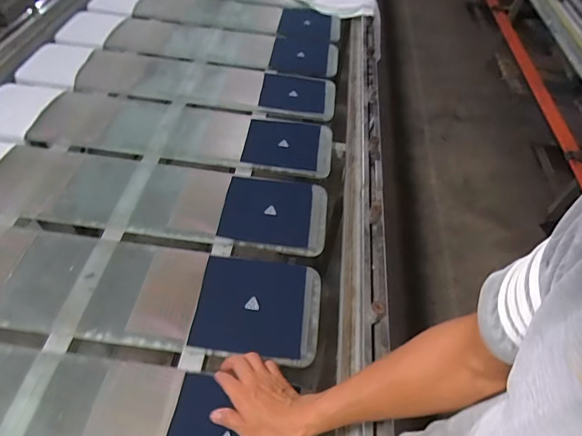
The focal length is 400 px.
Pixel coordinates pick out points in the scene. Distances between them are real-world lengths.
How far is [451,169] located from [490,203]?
0.843 feet

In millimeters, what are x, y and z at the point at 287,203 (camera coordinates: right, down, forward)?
(-7, -32, 881)

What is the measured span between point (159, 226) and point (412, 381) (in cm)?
54.9

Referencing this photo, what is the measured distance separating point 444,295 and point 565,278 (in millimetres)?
1426

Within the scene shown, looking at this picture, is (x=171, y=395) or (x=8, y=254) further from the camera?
(x=8, y=254)

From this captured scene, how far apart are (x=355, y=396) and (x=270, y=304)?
27.3 cm

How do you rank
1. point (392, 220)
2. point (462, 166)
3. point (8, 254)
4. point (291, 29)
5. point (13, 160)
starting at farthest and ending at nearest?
point (462, 166)
point (392, 220)
point (291, 29)
point (13, 160)
point (8, 254)

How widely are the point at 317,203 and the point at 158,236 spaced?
13.45 inches

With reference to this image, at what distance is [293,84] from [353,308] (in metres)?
0.658

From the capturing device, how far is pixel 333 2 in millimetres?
1359

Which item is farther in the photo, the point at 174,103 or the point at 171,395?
the point at 174,103

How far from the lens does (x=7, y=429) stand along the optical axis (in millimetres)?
556

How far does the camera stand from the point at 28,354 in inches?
24.57

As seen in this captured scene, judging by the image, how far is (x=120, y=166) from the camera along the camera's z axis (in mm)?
865

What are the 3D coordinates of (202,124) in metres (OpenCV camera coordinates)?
(-0.218, -0.233, 0.984)

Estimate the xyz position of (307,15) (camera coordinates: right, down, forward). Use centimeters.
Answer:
(5.6, -68.1, 133.7)

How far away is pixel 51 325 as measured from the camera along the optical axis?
2.160 ft

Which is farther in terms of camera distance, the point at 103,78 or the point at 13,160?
the point at 103,78

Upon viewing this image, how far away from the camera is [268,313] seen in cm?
70.4

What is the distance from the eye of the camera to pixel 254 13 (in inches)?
48.44

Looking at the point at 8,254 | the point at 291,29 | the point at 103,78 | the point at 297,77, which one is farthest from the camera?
the point at 291,29

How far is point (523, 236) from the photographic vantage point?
1.671m

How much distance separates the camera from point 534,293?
293 millimetres
